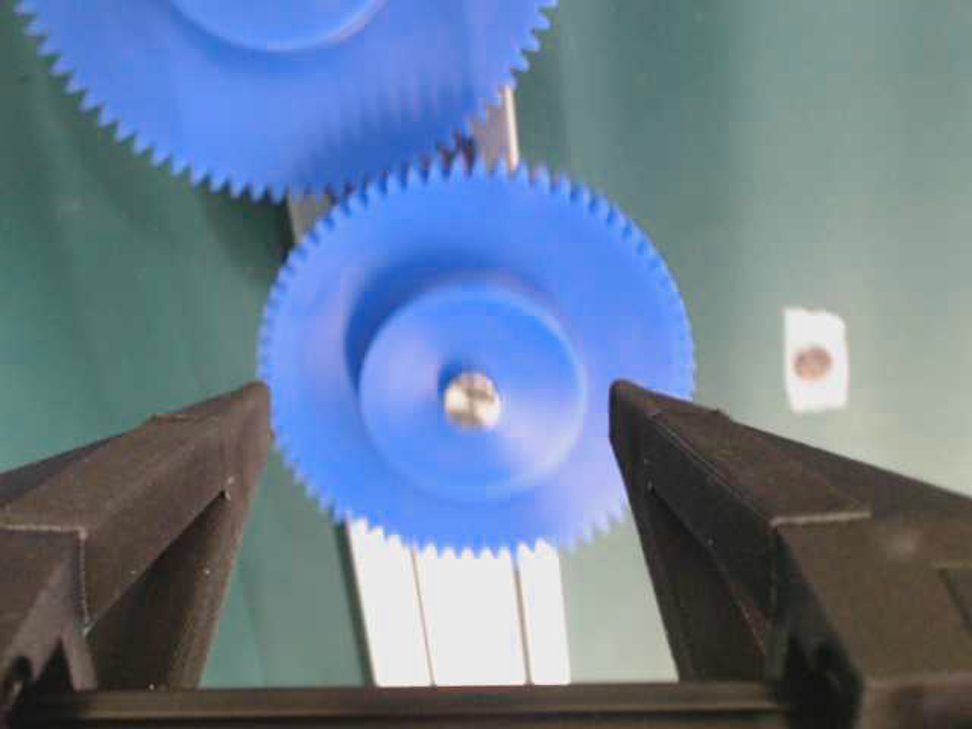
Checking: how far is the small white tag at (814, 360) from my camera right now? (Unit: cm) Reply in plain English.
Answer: The camera is separated from the small white tag at (814, 360) by 29.5 cm.
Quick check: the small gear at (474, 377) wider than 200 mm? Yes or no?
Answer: no
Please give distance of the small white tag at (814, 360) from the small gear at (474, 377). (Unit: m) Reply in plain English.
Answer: The segment joining the small white tag at (814, 360) and the small gear at (474, 377) has a length of 0.131 m.
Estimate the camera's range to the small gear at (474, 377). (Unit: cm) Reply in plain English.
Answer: The distance between the lens and the small gear at (474, 377) is 21.6 cm.
